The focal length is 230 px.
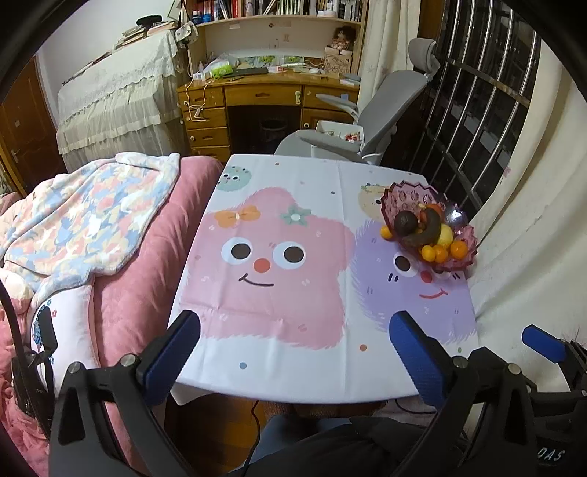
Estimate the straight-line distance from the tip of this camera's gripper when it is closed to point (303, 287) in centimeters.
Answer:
30.7

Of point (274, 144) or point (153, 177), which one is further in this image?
point (274, 144)

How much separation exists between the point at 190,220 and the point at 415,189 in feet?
2.419

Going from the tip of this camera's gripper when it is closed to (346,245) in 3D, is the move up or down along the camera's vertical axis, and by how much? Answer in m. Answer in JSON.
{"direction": "up", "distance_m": 0.044}

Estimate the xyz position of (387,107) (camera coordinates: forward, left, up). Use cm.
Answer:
(70.3, -37.2, 55.6)

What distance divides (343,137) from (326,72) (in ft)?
2.301

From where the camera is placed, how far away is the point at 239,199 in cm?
56.6

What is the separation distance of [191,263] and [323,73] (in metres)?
1.544

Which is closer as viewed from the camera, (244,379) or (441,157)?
(244,379)

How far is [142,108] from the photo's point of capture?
3.500ft

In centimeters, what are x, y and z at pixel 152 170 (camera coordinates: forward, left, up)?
(82.2, 62.2, 35.2)

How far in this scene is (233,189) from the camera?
1.931 ft

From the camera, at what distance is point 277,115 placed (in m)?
1.649

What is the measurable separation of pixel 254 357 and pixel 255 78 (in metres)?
1.481

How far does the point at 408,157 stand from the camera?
1056mm

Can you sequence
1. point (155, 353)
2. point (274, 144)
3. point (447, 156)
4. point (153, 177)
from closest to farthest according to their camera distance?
1. point (155, 353)
2. point (447, 156)
3. point (153, 177)
4. point (274, 144)

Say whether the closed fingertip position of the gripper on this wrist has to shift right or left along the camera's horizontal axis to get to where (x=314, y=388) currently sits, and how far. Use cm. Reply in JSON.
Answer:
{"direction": "right", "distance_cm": 3.7}

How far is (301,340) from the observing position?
37.5cm

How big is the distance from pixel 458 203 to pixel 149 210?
1124 millimetres

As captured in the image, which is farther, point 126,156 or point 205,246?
point 126,156

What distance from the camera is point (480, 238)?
1.368ft

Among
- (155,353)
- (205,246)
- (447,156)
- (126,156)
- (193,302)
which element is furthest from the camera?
(126,156)

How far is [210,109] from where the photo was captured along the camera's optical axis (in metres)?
1.225

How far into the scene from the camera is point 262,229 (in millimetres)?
511

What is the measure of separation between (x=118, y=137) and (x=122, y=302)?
1.491 metres

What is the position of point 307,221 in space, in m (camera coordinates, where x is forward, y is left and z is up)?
(0.530, -0.036, 0.066)

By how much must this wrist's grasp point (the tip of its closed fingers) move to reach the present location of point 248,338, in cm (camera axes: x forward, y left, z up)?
(24.3, 7.8, -12.4)
